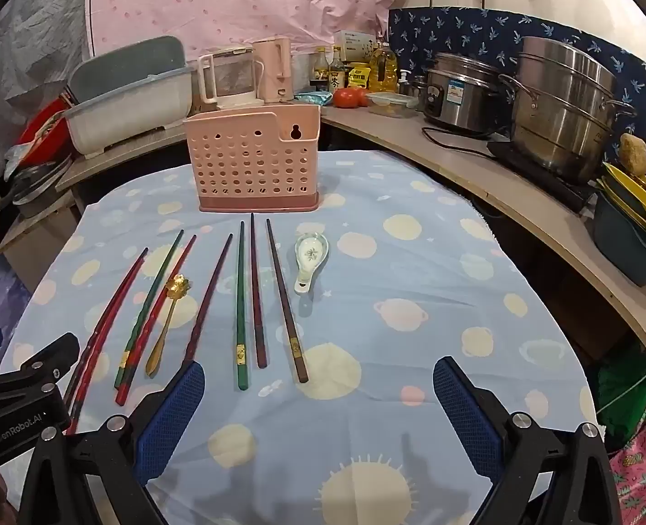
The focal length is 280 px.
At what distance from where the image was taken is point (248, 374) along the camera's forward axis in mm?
209

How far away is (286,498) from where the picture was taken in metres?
0.135

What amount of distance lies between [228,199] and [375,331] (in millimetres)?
286

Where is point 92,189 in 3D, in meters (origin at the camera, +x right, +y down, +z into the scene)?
(-0.637, -0.218, 0.573)

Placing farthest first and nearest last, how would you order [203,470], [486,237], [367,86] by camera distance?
[367,86]
[486,237]
[203,470]

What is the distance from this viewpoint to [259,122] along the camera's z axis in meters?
0.321

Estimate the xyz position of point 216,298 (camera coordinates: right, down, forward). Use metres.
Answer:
(-0.108, 0.035, 0.271)

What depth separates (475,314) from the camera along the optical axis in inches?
10.30

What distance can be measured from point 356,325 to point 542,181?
571 millimetres

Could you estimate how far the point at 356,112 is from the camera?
2.797ft

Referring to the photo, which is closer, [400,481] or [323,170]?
[400,481]

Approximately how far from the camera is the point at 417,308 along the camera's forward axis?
0.266 m

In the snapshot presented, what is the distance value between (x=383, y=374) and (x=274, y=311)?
0.378 ft

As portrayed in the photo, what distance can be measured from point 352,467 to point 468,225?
1.242ft

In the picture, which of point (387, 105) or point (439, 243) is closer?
point (439, 243)

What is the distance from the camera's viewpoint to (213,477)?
14.1 centimetres

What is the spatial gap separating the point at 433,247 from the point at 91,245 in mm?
516

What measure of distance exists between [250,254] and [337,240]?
0.106 metres

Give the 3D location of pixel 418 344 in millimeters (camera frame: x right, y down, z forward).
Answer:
(85, 72, 234)

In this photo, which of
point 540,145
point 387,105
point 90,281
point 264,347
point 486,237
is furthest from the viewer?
point 387,105

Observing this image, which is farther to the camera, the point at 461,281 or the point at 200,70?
the point at 200,70

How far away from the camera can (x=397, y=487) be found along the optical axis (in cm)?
14.1

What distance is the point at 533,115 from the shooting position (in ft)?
1.416
